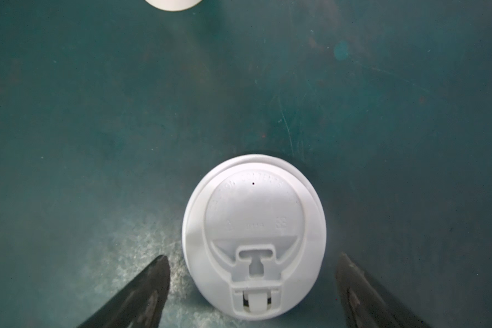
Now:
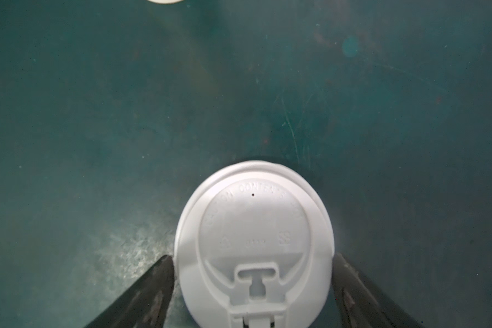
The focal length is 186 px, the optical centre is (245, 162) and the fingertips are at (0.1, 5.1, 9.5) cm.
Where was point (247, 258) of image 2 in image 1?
[247, 240]
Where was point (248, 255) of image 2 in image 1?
[248, 237]
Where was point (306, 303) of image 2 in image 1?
[299, 280]
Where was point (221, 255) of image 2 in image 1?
[224, 236]
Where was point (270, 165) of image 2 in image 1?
[268, 158]
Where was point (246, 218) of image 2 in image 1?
[247, 205]
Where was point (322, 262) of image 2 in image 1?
[314, 245]
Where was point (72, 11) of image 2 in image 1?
[88, 17]
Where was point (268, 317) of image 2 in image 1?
[265, 292]
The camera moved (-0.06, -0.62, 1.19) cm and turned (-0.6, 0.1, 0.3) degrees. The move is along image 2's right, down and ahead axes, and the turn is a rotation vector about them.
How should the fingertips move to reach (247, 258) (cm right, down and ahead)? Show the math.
Match in image 1: (247, 240)
Lens distortion: small
With the camera's turn undone = (247, 240) rotated by (0.6, -0.1, -0.3) degrees = (247, 238)
Disparity in y = 238 - 258 = -20 px
Pixels from centre = 238 - 162 = 76 px
Depth = (focal length * move down - pixels from centre * move ahead) / disparity = (186 * (-0.62) - 76 * 1.19) / (-20) = (-115.32 - 90.44) / (-20) = -205.76 / (-20) = 10.3 cm
Right of the camera ≈ 0.1 cm
Down from the camera ≈ 4.9 cm
From the fingertips = (right, down, depth) - fingertips = (0.1, 4.9, 10.3) - (0.1, 5.1, 9.5) = (0.0, -0.2, 0.8) cm
Between the fingers? maybe
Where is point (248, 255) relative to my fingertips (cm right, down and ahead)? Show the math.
Match in image 1: (248, 237)
Lens distortion: small
With the camera's turn undone = (248, 237) rotated by (0.6, -0.1, -0.3) degrees = (248, 235)
Disparity in y = 235 - 255 = -20 px
Pixels from centre = 235 - 162 = 73 px
Depth = (focal length * move down - pixels from centre * move ahead) / disparity = (186 * (-0.62) - 73 * 1.19) / (-20) = (-115.32 - 86.87) / (-20) = -202.19 / (-20) = 10.1 cm
Right of the camera ≈ 0.1 cm
Down from the camera ≈ 4.7 cm
From the fingertips = (right, down, depth) - fingertips = (0.1, 4.7, 10.1) - (0.1, 5.1, 9.5) = (0.0, -0.4, 0.6) cm
Between the fingers? maybe
